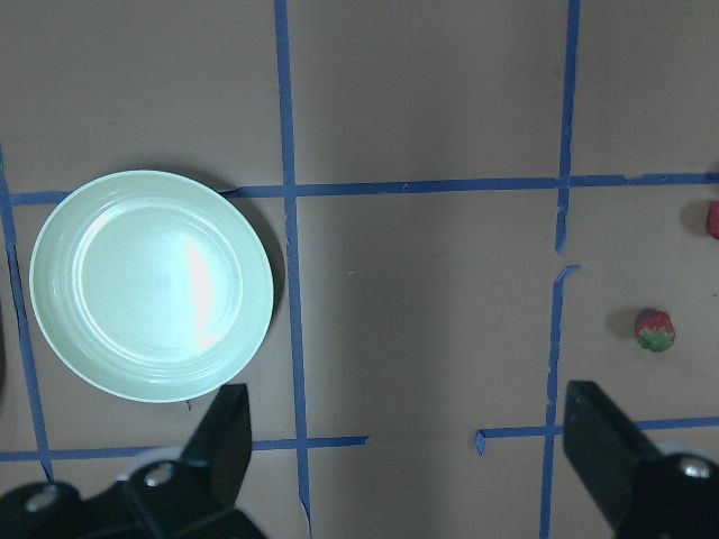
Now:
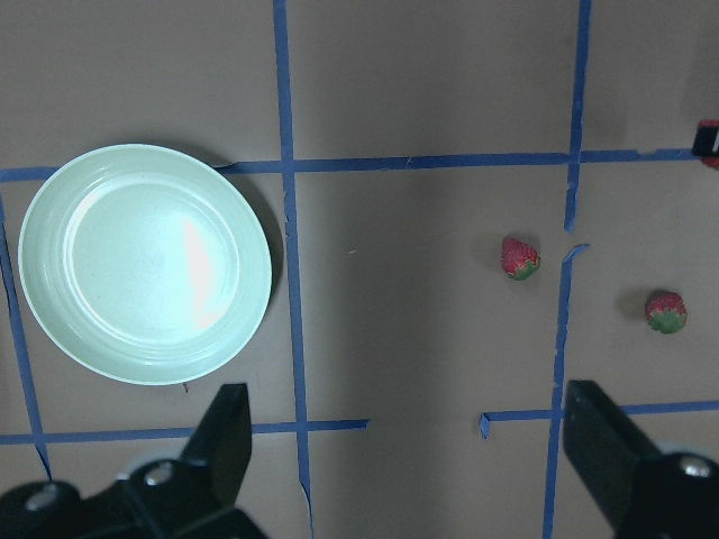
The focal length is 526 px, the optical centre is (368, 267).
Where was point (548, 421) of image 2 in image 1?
[542, 438]
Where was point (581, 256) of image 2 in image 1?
[572, 276]
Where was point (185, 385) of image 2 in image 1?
[189, 403]
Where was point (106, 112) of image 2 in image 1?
[116, 140]
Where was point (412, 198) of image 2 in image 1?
[409, 221]
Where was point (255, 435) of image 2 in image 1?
[256, 451]
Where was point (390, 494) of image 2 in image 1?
[388, 510]
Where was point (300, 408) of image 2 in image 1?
[300, 425]
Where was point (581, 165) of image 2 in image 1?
[571, 189]
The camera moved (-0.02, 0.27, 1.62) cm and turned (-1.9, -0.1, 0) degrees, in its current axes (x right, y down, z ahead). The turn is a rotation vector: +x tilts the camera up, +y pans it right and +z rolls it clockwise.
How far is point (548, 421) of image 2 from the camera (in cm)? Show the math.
In image 1: (542, 438)
Lens distortion: small
With the camera's turn undone = (542, 438) rotated by (1.9, 0.1, 0) degrees = (541, 419)
Parallax in x = 541 - 548 = -7 px, too small to triangulate
Depth by eye ~ 49.8 cm
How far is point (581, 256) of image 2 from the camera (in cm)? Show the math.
In image 1: (572, 276)
Lens distortion: small
With the camera's turn undone = (572, 276) rotated by (1.9, 0.1, 0) degrees = (573, 259)
Parallax in x = 573 - 581 = -8 px, too small to triangulate
Depth by eye ~ 46.0 cm
